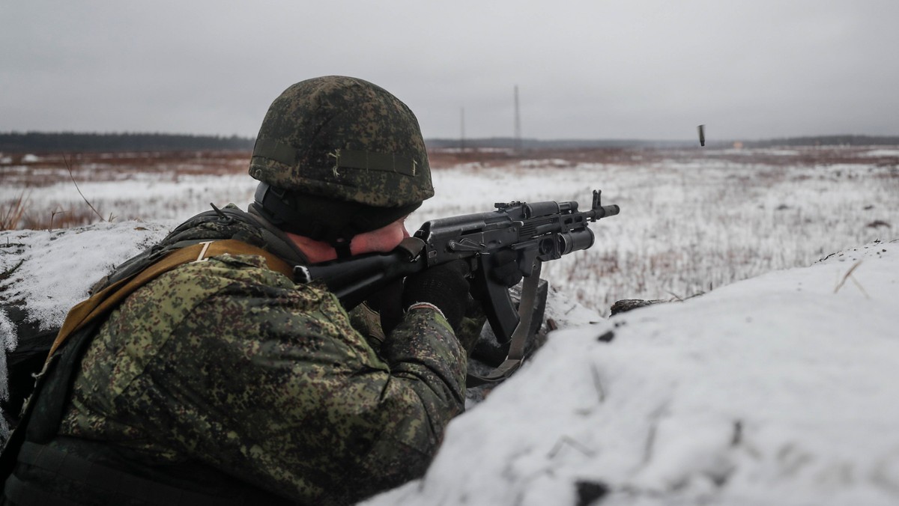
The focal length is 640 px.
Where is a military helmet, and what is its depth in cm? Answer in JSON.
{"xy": [338, 160], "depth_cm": 85.2}
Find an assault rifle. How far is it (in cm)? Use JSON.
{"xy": [477, 249], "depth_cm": 112.9}
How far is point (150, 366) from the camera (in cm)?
64.7
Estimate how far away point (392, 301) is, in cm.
93.9
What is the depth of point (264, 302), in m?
0.67
